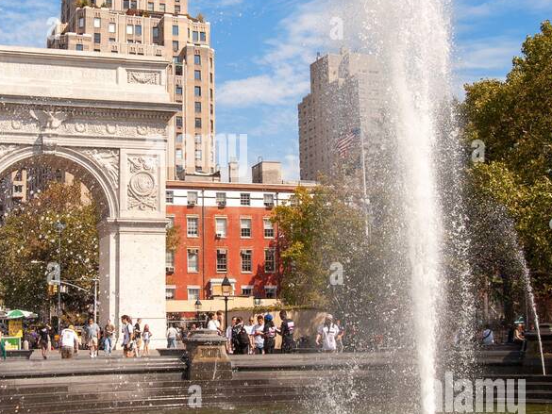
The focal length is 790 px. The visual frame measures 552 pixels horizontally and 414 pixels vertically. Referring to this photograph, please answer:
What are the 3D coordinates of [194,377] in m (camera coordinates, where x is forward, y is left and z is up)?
(19.19, 1.98, -4.14)

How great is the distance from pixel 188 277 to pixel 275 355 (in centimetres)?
3580

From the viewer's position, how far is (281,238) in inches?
2281

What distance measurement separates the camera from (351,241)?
4610 cm

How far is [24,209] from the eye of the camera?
51.9 m

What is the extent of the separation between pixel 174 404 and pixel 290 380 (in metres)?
3.22

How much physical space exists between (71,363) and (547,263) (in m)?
22.6

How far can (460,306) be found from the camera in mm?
43364

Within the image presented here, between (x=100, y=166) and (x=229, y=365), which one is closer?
(x=229, y=365)

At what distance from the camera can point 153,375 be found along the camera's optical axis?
19039mm

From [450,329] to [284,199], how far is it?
29.0 metres

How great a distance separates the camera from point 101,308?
31.1 meters

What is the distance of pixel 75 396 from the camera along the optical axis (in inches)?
672

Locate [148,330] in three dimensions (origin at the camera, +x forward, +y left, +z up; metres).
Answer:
(29.29, 4.76, -4.60)

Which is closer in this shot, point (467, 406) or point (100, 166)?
point (467, 406)

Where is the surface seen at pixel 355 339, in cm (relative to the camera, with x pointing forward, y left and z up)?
(3790, -365, -619)

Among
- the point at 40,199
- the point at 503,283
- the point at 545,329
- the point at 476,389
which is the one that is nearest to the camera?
the point at 476,389

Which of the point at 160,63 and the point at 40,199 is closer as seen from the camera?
the point at 160,63

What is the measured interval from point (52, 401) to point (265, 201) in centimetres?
4368

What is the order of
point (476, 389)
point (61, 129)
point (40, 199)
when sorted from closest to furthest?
point (476, 389) → point (61, 129) → point (40, 199)

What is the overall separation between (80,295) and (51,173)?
2452 cm

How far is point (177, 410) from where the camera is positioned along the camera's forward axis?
17.3 meters

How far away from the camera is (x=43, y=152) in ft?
97.4
